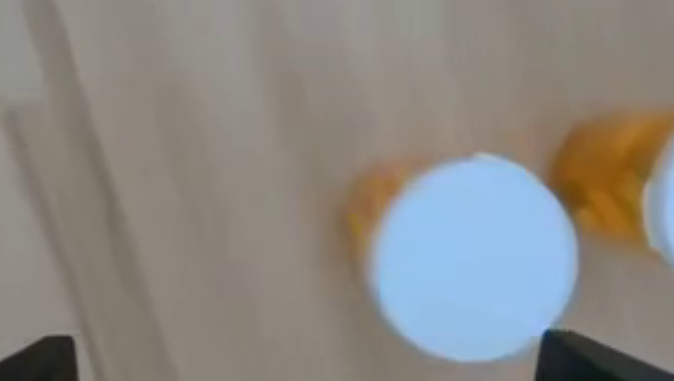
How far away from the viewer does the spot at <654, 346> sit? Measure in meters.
0.258m
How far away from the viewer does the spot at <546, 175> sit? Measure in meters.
0.247m
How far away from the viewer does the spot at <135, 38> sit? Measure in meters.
0.222m
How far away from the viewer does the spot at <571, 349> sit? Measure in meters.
0.101m
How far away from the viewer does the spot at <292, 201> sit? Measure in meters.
0.235m
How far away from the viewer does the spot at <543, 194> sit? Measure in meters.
0.174m
